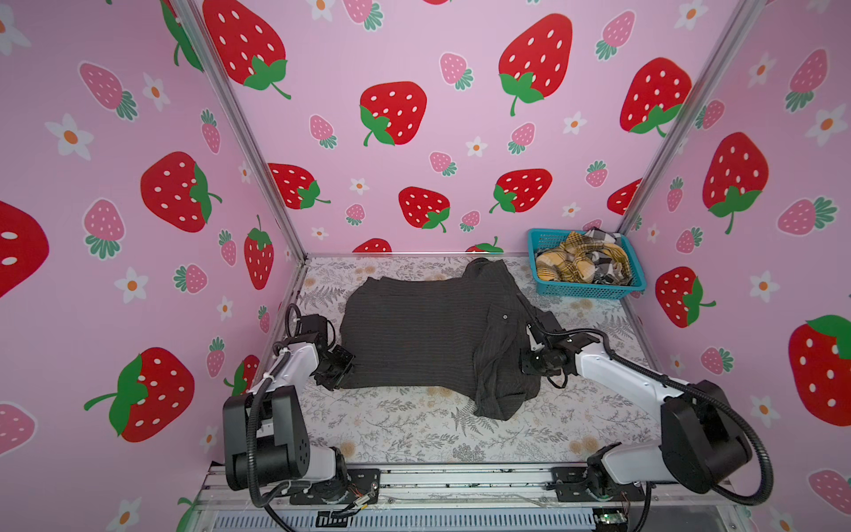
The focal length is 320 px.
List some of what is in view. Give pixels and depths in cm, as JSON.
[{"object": "dark grey pinstriped shirt", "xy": [469, 336], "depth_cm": 93.2}, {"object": "yellow plaid shirt in basket", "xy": [571, 261], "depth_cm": 107.8}, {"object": "grey white shirt in basket", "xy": [605, 270], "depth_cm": 102.1}, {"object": "teal plastic basket", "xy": [538, 239], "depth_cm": 119.0}]
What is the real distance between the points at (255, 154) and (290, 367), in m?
0.70
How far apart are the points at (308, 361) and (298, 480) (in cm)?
21.6
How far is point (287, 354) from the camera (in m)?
0.57
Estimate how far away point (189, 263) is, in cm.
71.9
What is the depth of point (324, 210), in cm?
110.8
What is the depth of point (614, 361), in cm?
56.0
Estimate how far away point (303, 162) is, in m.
0.98
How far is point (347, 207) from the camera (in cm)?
112.0
